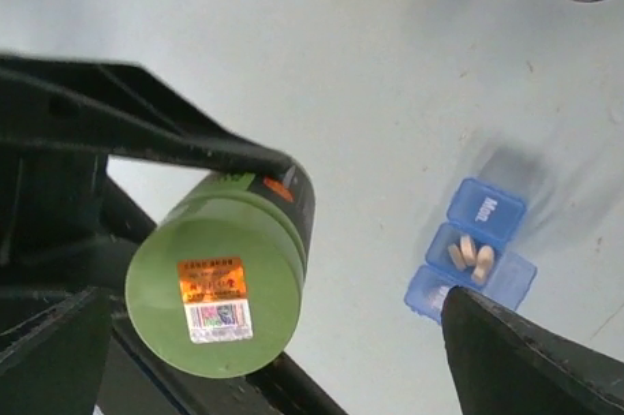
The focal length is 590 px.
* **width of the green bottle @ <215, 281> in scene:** 47 mm
